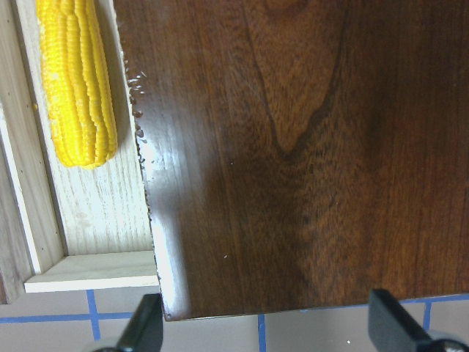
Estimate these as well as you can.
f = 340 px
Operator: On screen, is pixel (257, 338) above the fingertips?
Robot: No.
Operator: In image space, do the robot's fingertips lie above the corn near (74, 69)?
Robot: No.
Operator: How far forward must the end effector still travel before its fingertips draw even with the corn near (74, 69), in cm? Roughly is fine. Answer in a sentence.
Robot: Along the tool axis, the corn near (74, 69) sits beyond the tool tip by 12 centimetres.
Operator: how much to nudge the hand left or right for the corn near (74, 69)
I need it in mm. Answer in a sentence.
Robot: The sideways correction needed to align the end effector with the corn near (74, 69) is 139 millimetres to the left.
